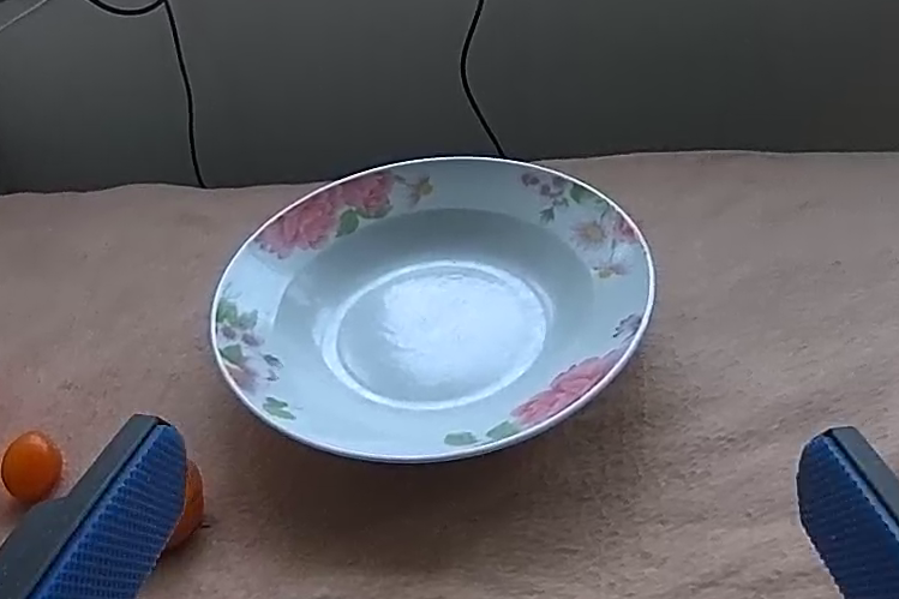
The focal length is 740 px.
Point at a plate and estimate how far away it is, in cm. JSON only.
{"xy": [432, 307], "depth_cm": 32.1}
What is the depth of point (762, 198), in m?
0.373
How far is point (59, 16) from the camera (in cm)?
51.2
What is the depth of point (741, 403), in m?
0.265
